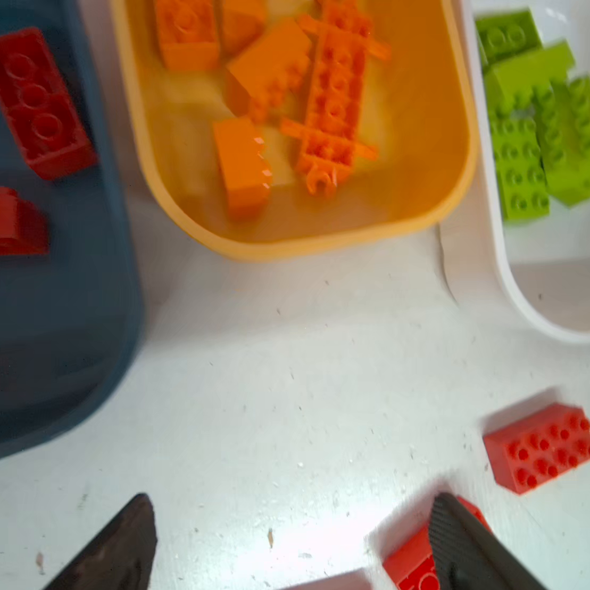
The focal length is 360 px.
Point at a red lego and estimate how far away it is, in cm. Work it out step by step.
Position in the image: (14, 56)
Edge pixels: (5, 117), (67, 89)
Size in the image = sqrt((67 - 5)**2 + (117 - 89)**2) = 68 px
Actual size ~ 3.3 cm
Distance from the camera = focal length * actual size / size in the image = 360 * 3.3 / 68 = 17.5 cm
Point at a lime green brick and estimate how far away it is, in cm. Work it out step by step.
Position in the image: (518, 81)
Edge pixels: (519, 54), (537, 96)
Size in the image = sqrt((537 - 519)**2 + (96 - 54)**2) = 46 px
Actual size ~ 2.8 cm
Distance from the camera = focal length * actual size / size in the image = 360 * 2.8 / 46 = 21.9 cm
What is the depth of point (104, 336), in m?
0.200
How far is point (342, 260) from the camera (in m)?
0.232
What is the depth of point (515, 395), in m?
0.247
